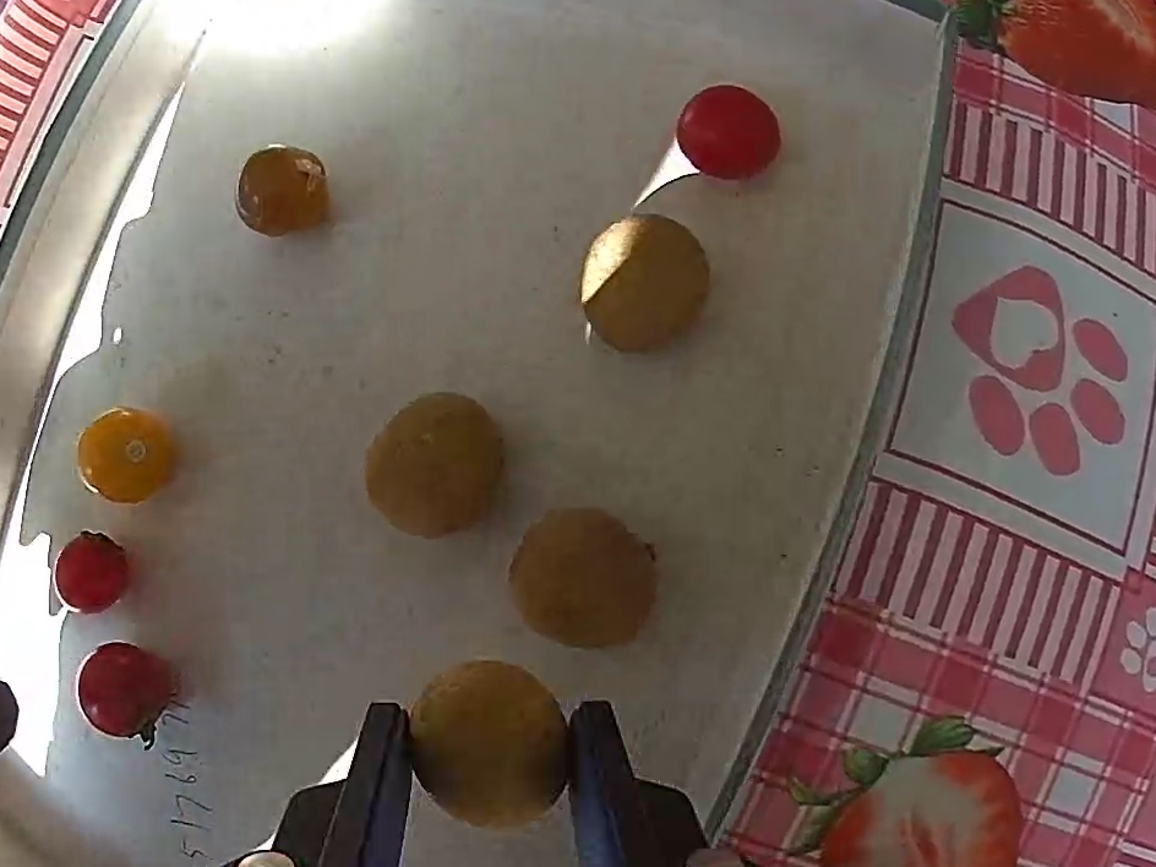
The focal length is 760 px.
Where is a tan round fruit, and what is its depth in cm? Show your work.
Location: (486, 728)
Endpoints: (413, 744), (565, 744)
Span in pixels = 565 − 413 = 152 px
Actual span ≈ 2.3 cm
Depth = focal length × actual span / span in pixels = 760 × 2.3 / 152 = 11.5 cm
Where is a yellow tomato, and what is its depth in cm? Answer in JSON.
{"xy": [125, 451], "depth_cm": 16.2}
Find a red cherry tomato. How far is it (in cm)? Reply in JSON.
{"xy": [731, 136], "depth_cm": 13.1}
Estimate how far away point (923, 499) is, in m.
0.135
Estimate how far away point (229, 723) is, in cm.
17.3
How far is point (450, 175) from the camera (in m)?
0.162
